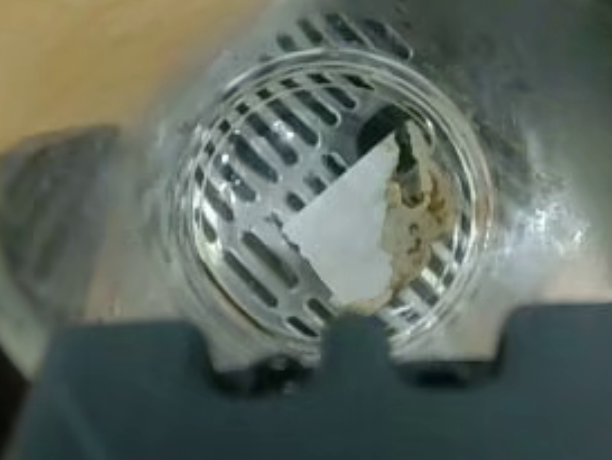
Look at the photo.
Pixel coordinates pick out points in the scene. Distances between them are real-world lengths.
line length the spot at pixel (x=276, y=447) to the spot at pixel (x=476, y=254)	9.2 cm.
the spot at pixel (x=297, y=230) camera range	13.2 cm.
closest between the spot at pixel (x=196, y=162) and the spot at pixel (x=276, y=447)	The spot at pixel (x=276, y=447).
